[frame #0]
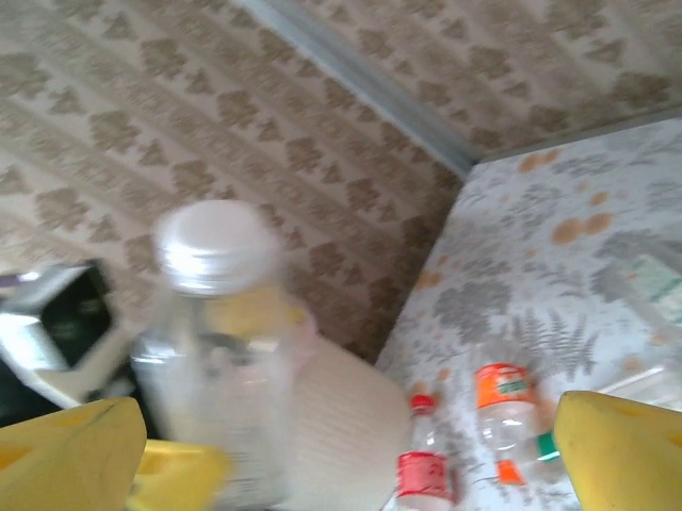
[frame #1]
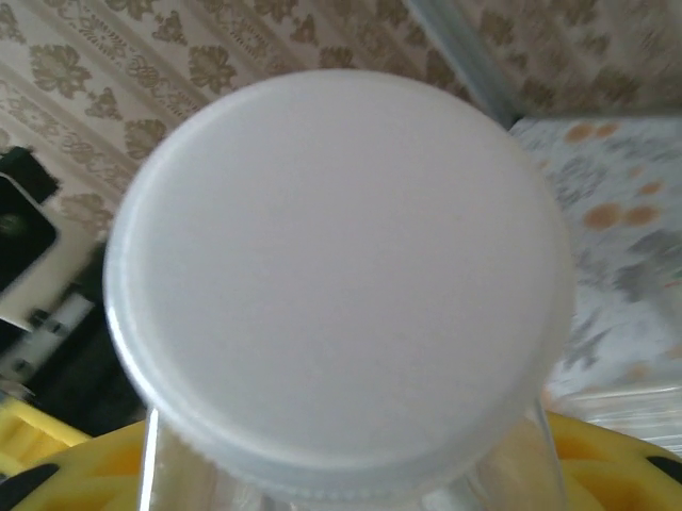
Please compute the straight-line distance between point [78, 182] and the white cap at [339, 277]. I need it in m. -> 0.667
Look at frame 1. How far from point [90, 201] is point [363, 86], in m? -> 0.658
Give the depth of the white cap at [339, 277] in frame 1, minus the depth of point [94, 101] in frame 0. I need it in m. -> -0.572
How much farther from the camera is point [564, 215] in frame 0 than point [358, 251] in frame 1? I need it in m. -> 0.494
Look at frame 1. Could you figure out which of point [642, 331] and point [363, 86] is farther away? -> point [642, 331]
